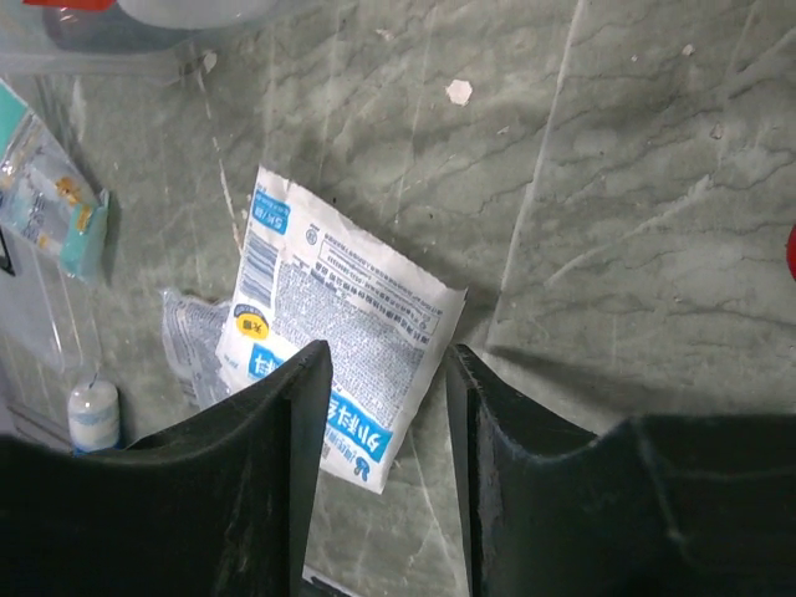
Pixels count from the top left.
Which way in the image should the white packet at 319,279 be dragged so it ends up nearer the white bottle at 92,409, right or left?
=> Left.
Suppose the camera faces due south. Is the white packet at 319,279 on the east or west side of the white bottle at 92,409?
=> West.
Taking the top-left corner as the origin, which would have the minimum y pixel coordinate, the white packet at 319,279 or the white bottle at 92,409?
=> The white packet.
Which of the white bottle at 92,409 or the white packet at 319,279 would a wiper moving downward from the image's top border reach sooner?
=> The white packet.
